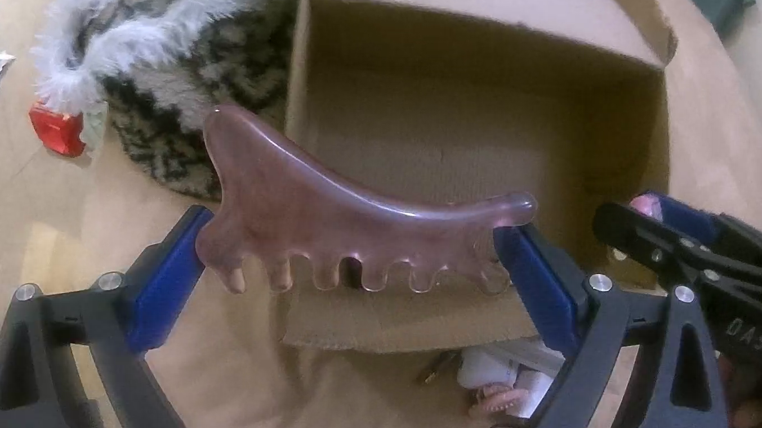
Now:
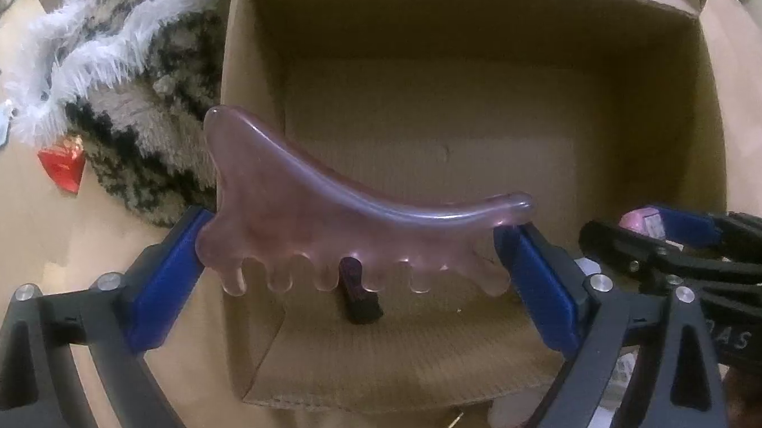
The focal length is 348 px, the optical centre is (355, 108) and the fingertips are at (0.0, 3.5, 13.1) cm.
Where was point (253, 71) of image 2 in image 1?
[304, 76]
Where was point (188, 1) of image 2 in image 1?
[240, 1]
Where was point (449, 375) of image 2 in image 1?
[436, 328]
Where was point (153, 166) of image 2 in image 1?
[191, 141]
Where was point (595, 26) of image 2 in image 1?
[575, 66]
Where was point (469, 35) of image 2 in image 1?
[473, 59]
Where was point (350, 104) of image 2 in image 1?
[366, 107]
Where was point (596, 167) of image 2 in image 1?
[564, 179]
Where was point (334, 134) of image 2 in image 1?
[351, 130]
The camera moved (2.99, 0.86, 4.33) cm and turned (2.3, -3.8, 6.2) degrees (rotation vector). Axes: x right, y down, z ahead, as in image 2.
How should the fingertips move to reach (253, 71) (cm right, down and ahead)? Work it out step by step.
In image 1: (304, 76)
Lens distortion: small
Without the rotation = (304, 76) rotated by (-2.3, 3.8, -6.2) degrees = (325, 95)
Disparity in x = 325 - 253 = 72 px
Pixels from centre = 325 - 355 = -30 px
Depth = (focal length * move right - pixels from centre * move ahead) / disparity = (348 * 2.99 - (-30) * 4.33) / 72 = (1040.52 - (-129.9)) / 72 = 1170.42 / 72 = 16.3 cm
Right of the camera: about -4.9 cm
Down from the camera: about -1.8 cm
From the fingertips = (right, down, depth) - fingertips = (-4.9, -1.8, 16.3) - (0.0, 3.5, 13.1) = (-4.9, -5.3, 3.2) cm
Would closing now pinch that exact spot? no
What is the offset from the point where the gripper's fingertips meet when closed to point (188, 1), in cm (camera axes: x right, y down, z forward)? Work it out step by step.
In image 1: (240, 1)
Lens distortion: too large to triangulate
Depth by eye: about 19.1 cm
Right of the camera: about -10.4 cm
Down from the camera: about -6.6 cm
From the fingertips = (right, down, depth) - fingertips = (-10.4, -6.6, 19.1) - (0.0, 3.5, 13.1) = (-10.4, -10.1, 6.0) cm
Would closing now pinch that exact spot? no
